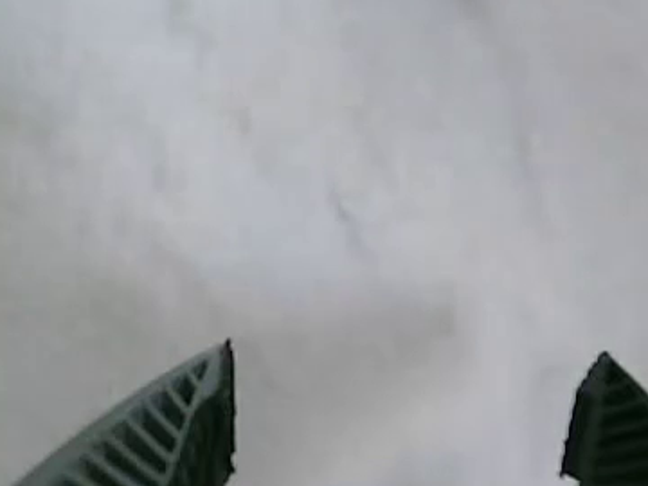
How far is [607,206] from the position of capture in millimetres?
141

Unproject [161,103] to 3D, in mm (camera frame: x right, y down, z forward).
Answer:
(-30, -26, 151)

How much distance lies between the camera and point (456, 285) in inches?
5.66

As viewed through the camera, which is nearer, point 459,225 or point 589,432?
point 589,432

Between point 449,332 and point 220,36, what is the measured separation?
67 millimetres

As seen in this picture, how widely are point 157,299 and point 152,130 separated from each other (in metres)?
0.032

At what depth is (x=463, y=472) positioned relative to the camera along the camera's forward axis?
5.62 inches

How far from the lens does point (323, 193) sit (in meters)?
0.147

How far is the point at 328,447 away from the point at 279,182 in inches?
1.87

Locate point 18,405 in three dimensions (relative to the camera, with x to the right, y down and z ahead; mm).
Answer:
(-58, 31, 153)

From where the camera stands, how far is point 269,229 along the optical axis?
14.8cm

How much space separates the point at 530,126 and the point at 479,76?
12mm

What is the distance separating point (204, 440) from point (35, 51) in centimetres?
8.7

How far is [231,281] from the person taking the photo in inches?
5.84

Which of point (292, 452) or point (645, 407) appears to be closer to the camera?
point (645, 407)

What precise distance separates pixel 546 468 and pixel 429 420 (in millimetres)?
20

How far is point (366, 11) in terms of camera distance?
146 mm

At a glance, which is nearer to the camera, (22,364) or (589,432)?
(589,432)

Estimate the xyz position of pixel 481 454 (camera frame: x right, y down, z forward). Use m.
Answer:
(0.026, 0.036, 0.143)

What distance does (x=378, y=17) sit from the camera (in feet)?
0.479

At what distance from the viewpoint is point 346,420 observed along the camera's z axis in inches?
5.72
